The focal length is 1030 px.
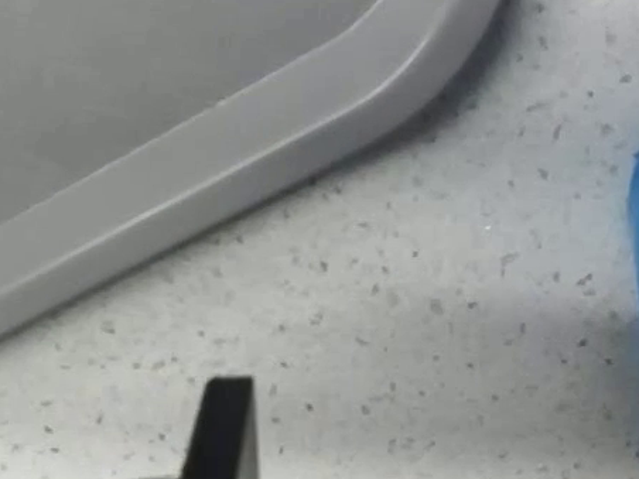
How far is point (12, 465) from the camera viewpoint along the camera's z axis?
11.67 inches

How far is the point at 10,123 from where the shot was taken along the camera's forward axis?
9.62 inches

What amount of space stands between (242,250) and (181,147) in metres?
0.034

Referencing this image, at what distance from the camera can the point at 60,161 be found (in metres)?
0.248

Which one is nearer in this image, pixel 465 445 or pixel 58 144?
pixel 58 144

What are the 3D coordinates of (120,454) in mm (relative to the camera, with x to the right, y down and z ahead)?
(-57, 61, 293)

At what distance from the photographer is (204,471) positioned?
12.7 centimetres

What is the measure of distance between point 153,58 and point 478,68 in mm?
73

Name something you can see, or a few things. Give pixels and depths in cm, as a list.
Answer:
- table [487,294]: 26.3 cm

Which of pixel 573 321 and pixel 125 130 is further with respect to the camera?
pixel 573 321

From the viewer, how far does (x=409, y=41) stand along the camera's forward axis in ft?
0.719

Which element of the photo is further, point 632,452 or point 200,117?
point 632,452

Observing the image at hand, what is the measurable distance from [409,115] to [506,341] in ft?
0.252

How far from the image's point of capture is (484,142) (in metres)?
0.243

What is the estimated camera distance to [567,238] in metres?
0.254

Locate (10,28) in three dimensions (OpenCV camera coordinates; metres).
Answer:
(-0.068, -0.047, 0.233)

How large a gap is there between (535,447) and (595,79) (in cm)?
10.7

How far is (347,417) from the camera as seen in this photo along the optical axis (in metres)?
0.283
